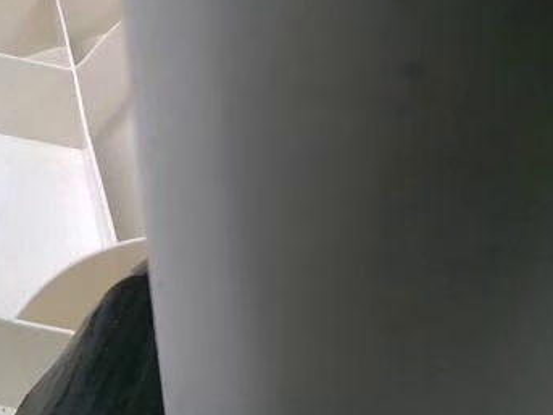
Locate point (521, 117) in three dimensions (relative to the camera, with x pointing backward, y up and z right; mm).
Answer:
(-42, 6, 16)

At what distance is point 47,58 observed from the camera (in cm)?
28.9

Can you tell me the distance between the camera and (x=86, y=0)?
31.3cm

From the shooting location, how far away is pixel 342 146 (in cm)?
4.4

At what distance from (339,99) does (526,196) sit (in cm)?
1.5

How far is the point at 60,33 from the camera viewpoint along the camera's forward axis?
29.3cm

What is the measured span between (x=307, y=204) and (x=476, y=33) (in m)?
0.016

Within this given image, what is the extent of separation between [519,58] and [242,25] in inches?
0.72

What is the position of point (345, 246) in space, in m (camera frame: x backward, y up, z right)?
(-0.047, -0.003, 0.005)

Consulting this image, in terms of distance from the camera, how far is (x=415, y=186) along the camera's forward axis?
45 millimetres

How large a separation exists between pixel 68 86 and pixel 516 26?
0.233 m

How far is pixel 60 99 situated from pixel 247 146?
0.221 metres

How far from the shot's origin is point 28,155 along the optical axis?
23.8 centimetres

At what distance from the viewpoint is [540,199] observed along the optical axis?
0.146ft

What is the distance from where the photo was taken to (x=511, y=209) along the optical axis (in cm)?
4.5

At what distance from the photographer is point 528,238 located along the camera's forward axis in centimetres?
4.7

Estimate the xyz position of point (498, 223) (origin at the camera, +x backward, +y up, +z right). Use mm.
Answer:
(-46, -1, 16)
